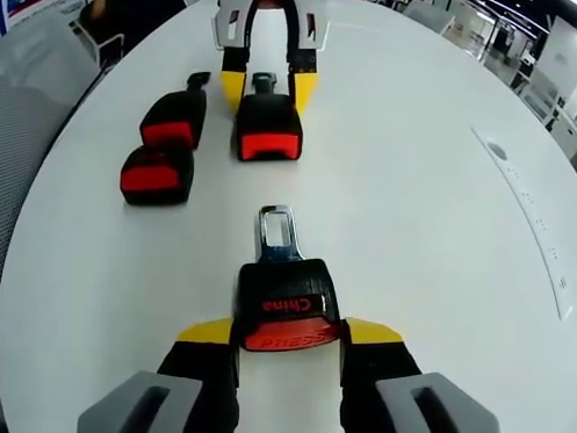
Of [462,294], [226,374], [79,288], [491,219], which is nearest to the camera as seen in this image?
[226,374]

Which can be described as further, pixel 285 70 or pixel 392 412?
pixel 285 70

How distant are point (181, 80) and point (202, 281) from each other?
0.275m

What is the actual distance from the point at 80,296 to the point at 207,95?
239mm

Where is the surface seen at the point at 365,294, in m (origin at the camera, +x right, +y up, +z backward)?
(0.048, -0.048, -0.142)

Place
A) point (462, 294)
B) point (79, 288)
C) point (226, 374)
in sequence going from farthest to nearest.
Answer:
point (462, 294)
point (79, 288)
point (226, 374)

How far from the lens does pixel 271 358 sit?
117mm

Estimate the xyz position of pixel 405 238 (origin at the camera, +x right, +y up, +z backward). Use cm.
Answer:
(8.7, -1.6, -16.7)

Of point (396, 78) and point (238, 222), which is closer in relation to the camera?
point (238, 222)

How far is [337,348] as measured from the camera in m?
0.122

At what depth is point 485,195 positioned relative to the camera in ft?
0.682

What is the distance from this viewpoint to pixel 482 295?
0.145 meters

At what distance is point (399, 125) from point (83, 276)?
0.330 metres

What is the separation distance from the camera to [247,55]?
0.563 ft

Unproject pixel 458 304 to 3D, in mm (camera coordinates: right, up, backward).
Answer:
(124, -64, -140)

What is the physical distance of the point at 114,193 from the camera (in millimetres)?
166

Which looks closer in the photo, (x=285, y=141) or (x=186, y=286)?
(x=186, y=286)

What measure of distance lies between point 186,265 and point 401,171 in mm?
191

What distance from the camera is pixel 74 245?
0.136 metres

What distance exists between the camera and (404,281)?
148mm

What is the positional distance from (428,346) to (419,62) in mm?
533

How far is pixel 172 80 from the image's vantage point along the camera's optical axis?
0.272 m

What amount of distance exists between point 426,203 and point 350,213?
0.249ft
